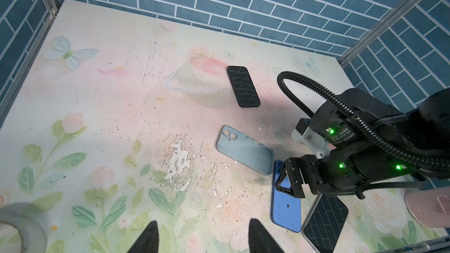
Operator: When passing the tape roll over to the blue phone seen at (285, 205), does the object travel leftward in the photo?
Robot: no
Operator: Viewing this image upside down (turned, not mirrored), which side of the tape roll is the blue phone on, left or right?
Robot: left
